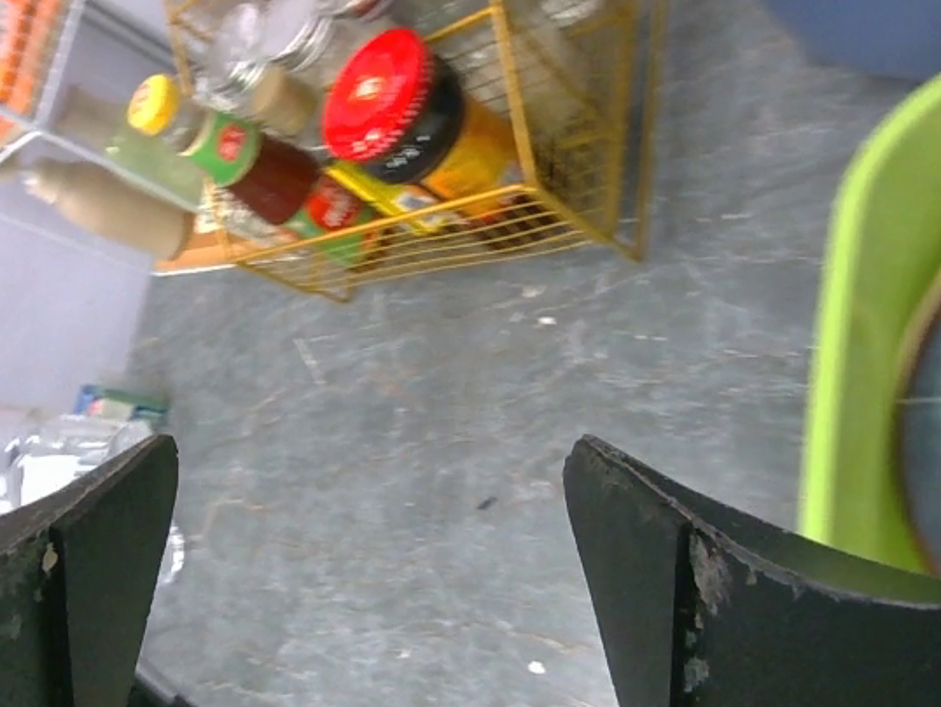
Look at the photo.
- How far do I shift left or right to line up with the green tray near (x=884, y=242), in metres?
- right by 0.194 m
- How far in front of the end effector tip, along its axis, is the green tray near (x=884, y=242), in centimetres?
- 11.5 cm
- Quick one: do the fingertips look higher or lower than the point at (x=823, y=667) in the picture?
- higher
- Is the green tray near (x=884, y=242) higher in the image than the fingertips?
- yes
